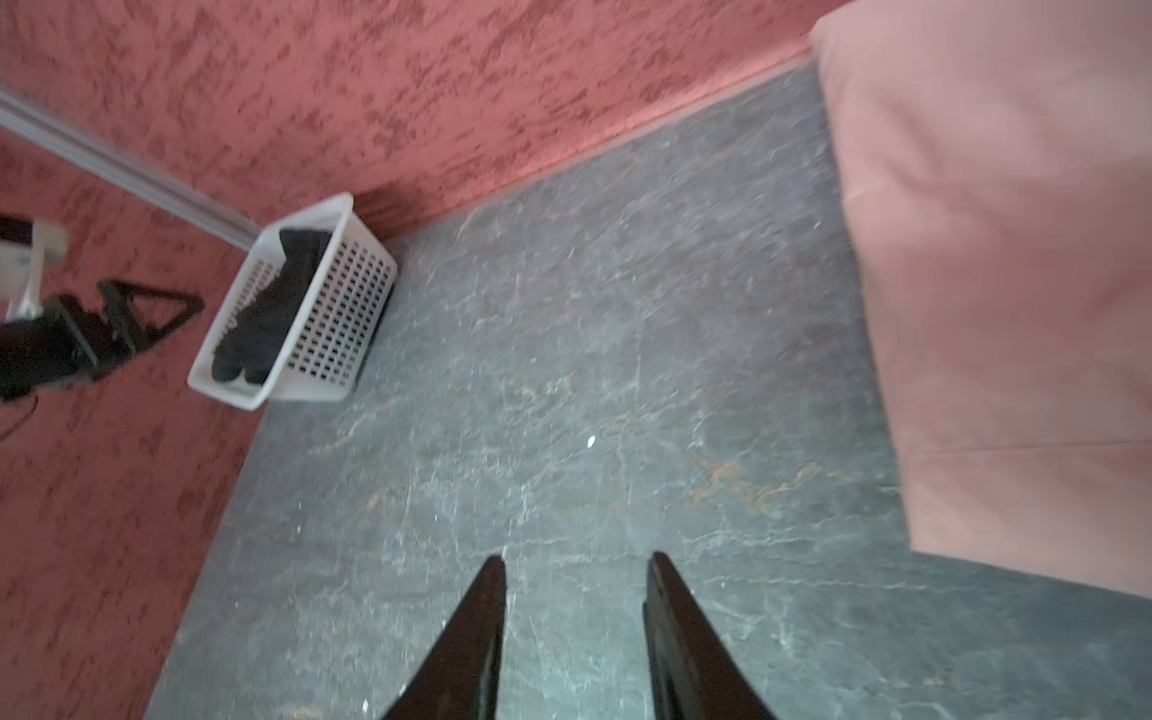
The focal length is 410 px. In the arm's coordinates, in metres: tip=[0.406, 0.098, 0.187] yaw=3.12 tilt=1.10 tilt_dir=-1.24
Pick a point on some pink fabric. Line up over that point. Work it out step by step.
Pink fabric: at (990, 101)
Spot straight below the gripper: (746, 589)
Offset right in the image: about 0.170 m
Offset up in the image: about 0.193 m
Image right, in the arm's axes = (cos(yaw), sin(yaw)) = (cos(3.12), sin(3.12)) = (-1.000, 0.022)
Image up, in the arm's axes = (-sin(yaw), cos(yaw)) = (-0.022, -1.000)
Move = offset right * image right + offset up * image up = 0.170 * (-1.000, 0.022) + 0.193 * (-0.022, -1.000) = (-0.174, -0.189) m
New position = tip + move = (0.406, 0.098) + (-0.174, -0.189) = (0.232, -0.091) m
Distance to move = sqrt((-0.174)^2 + (-0.189)^2) = 0.257 m
Lined up before the move (within 0.02 m)? 0.257 >= 0.02, so no
